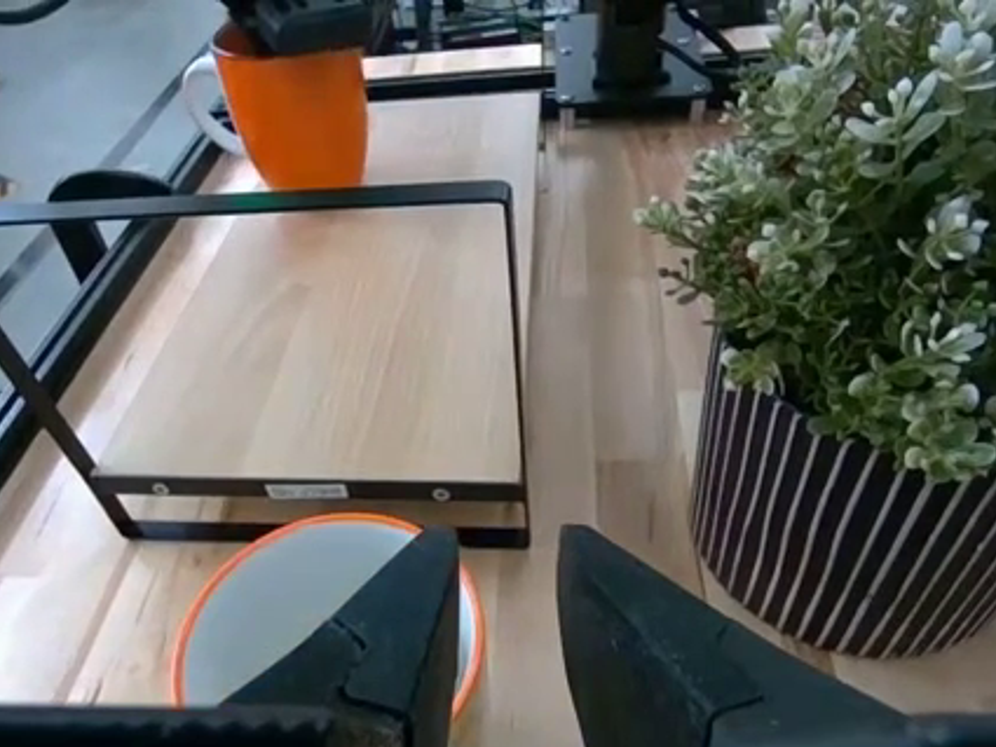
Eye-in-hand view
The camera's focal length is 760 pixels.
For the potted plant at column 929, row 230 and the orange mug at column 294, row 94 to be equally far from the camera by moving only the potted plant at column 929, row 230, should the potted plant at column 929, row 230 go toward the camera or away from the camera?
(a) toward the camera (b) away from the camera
b
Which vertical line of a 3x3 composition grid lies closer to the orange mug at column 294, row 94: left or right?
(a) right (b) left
b
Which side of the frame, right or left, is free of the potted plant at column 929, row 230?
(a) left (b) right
a
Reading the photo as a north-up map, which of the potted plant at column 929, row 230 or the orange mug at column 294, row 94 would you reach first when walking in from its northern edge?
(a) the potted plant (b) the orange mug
b
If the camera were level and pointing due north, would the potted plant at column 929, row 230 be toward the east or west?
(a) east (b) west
a
